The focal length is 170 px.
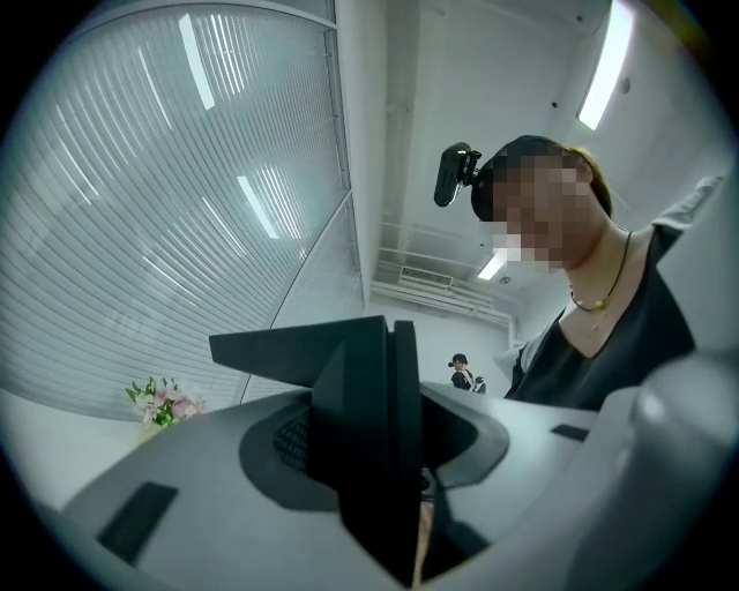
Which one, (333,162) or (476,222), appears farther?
(476,222)

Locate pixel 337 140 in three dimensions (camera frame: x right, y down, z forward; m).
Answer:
(-0.203, -0.993, 0.879)

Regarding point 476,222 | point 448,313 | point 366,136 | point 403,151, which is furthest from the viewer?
point 448,313

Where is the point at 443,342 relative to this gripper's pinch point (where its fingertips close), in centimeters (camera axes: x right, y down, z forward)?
(138.3, 81.0, 296.1)

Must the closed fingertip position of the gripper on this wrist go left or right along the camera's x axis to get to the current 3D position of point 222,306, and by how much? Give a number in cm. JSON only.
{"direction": "left", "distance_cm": 49.9}

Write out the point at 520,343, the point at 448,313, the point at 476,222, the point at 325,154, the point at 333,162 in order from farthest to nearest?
1. the point at 448,313
2. the point at 520,343
3. the point at 476,222
4. the point at 333,162
5. the point at 325,154

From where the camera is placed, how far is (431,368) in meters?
2.83

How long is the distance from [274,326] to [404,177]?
7.577 feet

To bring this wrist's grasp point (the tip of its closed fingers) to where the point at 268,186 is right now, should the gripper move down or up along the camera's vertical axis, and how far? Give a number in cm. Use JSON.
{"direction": "up", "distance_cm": 46.4}

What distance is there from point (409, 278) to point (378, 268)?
0.78m

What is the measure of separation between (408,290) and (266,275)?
265.1cm

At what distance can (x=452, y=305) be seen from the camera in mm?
3047

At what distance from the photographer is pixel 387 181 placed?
2126mm

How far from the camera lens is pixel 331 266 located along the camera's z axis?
4.255ft

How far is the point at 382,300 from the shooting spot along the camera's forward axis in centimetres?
347.6

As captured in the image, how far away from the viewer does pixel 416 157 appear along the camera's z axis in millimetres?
1639

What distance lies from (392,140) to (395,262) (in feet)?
6.94

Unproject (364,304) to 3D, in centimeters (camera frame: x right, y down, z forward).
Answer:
(-9.7, 13.9, 307.2)

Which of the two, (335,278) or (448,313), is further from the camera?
(448,313)

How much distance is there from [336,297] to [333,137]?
1223 mm

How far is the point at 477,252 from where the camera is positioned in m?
2.57

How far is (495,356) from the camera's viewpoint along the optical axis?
9.229 ft

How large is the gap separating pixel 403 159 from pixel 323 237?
1.66 metres

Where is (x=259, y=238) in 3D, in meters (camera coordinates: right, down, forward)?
(-0.416, -0.219, 0.576)

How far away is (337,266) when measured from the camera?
1.42 metres

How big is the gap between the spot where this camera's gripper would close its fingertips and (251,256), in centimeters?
66.3

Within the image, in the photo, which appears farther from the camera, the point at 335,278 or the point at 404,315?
the point at 404,315
